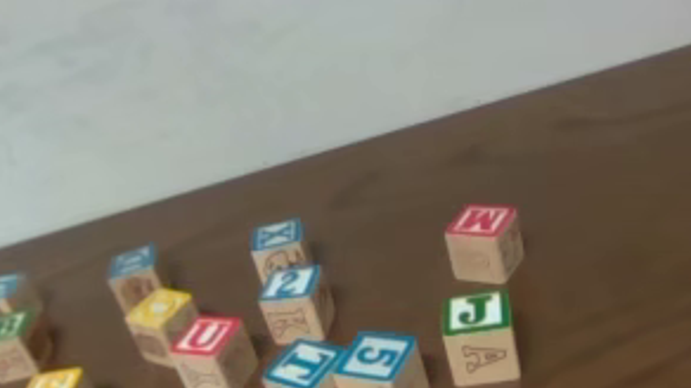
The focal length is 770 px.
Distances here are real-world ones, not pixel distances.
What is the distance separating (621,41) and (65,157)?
1.473ft

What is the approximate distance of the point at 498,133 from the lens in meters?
0.574

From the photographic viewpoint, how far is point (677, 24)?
62.3 cm

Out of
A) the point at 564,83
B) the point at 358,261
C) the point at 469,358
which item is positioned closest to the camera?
the point at 469,358

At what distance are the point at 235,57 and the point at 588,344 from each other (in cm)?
35.5

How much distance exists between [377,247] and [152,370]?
6.08 inches

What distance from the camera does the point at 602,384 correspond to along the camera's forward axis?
328mm

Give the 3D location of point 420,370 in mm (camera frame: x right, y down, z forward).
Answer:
(33, 79, 337)

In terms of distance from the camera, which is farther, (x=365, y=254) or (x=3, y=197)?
(x=3, y=197)

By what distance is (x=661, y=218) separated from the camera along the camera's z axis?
1.398 feet

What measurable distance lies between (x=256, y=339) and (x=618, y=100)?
0.323m

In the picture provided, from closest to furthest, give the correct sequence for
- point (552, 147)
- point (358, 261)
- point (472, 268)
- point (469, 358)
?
point (469, 358)
point (472, 268)
point (358, 261)
point (552, 147)

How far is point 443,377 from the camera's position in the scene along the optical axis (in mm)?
356

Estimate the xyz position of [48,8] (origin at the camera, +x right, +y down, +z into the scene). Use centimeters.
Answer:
(-21.6, -13.4, 56.3)

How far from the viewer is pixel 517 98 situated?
2.040ft

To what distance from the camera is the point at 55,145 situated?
0.605 m

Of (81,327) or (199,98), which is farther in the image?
(199,98)

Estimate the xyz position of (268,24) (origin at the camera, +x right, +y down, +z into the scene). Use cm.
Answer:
(-5.8, -12.5, 58.5)

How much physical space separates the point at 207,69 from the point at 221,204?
10.3 cm

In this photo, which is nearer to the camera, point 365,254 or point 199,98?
point 365,254

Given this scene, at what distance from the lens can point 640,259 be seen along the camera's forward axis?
1.307ft

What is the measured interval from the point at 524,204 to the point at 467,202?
0.124ft

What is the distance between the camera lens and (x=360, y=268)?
46.0cm
